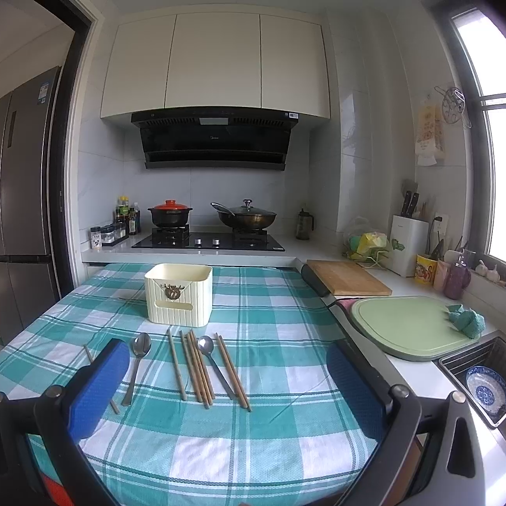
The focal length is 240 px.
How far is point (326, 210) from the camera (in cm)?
121.4
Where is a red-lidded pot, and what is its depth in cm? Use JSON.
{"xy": [169, 215], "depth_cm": 124.1}
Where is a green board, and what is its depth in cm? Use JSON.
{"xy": [407, 327], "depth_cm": 43.3}
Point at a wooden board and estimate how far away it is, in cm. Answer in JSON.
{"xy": [344, 278], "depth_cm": 72.9}
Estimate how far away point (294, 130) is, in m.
1.39
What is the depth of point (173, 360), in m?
0.47
